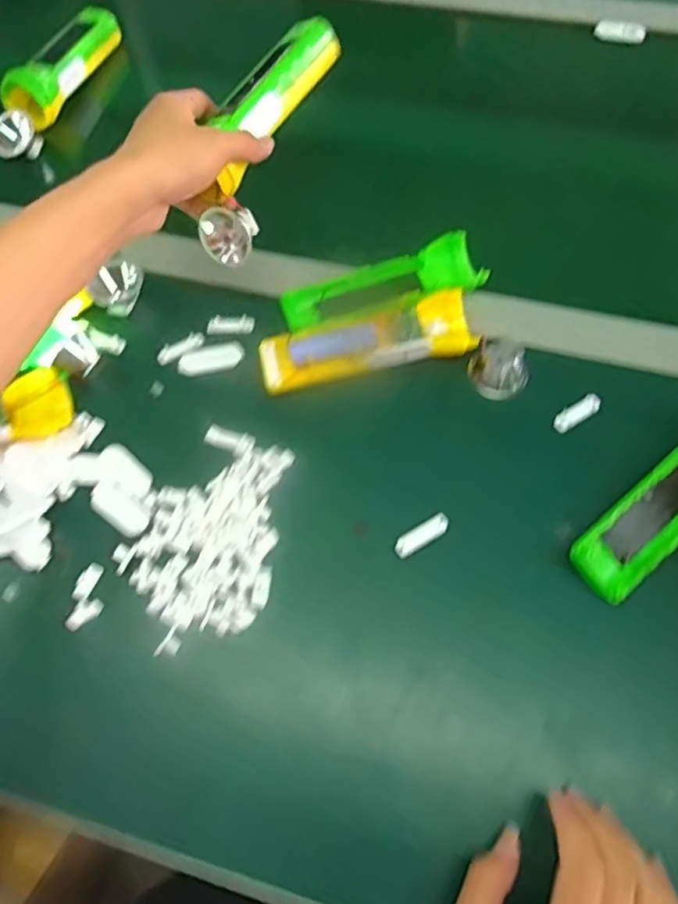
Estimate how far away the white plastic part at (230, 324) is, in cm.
49.8
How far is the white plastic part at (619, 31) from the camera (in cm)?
66.0
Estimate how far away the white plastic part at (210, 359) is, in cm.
48.4
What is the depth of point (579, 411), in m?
0.444
